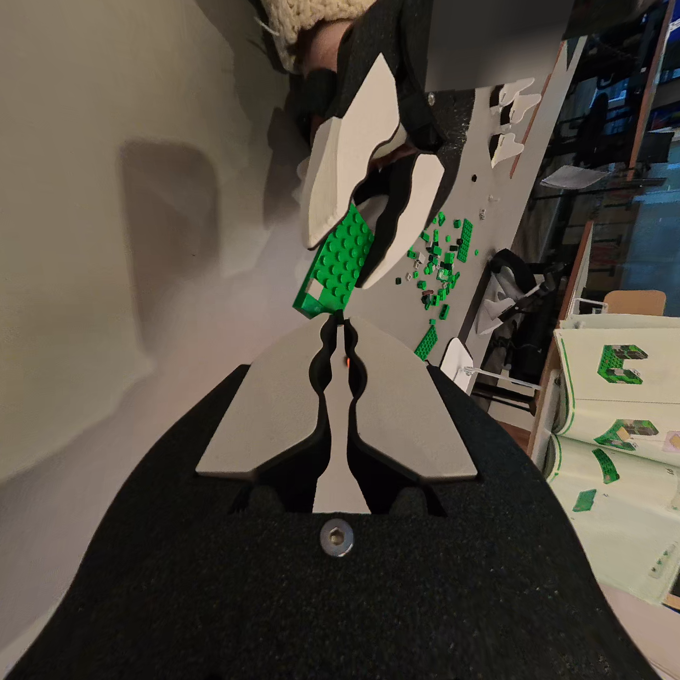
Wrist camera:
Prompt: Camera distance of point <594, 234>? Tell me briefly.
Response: The z-distance from the camera to point <594, 234> is 4.160 m.

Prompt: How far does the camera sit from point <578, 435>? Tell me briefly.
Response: Point <578, 435> sits 0.377 m from the camera.

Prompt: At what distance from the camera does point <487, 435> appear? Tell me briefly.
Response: The range from the camera to point <487, 435> is 0.072 m.

